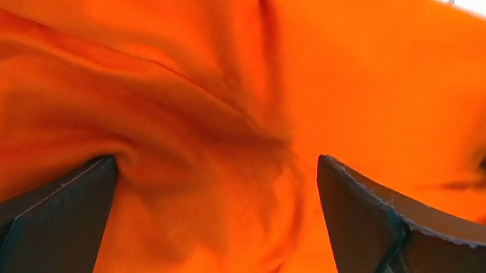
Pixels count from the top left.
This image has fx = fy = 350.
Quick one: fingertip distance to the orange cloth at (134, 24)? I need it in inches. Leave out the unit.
2.5
